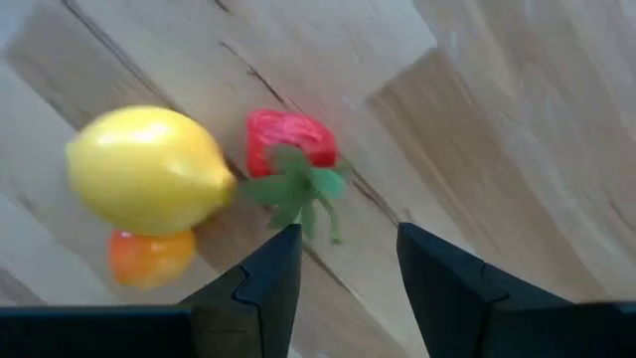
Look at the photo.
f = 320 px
Distance from camera: which is greater, the lemon at <147, 169> or pixel <55, 274>? Reply in plain English. Given the lemon at <147, 169> and pixel <55, 274>, the farther one from the lens is pixel <55, 274>.
Distance from camera: which is greater, the strawberry at <288, 144> or pixel <74, 22>? Reply in plain English. Given the strawberry at <288, 144> and pixel <74, 22>, the farther one from the lens is pixel <74, 22>.
Distance from camera: which is greater, pixel <367, 332> or pixel <489, 81>? Reply in plain English. Given pixel <367, 332> and pixel <489, 81>, the farther one from the lens is pixel <367, 332>.
